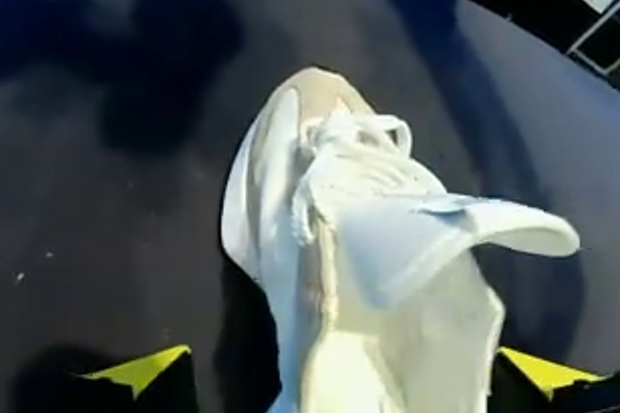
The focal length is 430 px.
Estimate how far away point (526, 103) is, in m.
0.477
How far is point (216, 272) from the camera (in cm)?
22.6
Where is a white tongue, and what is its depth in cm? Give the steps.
Pixel: (397, 242)
Opposite edges: (347, 261), (529, 208)
Span in the image = sqrt((529 - 347)**2 + (261 - 208)**2) = 190 px
Physical span ~ 5.2 cm
Depth = focal length * physical span / span in the image = 430 * 5.2 / 190 = 11.8 cm
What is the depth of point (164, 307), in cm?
20.4
